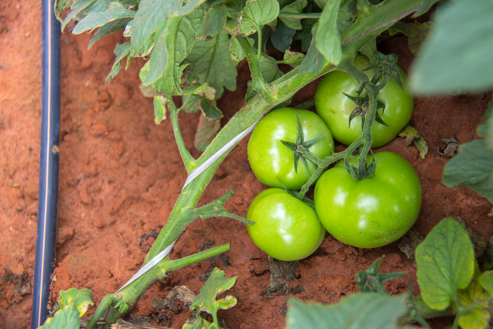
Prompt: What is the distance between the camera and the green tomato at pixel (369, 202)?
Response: 0.261 metres

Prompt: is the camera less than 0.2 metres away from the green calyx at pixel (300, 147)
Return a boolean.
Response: False

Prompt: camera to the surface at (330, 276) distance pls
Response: 0.297 metres

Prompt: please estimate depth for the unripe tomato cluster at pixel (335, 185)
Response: 0.277 metres

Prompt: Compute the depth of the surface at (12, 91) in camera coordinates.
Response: 0.413 metres

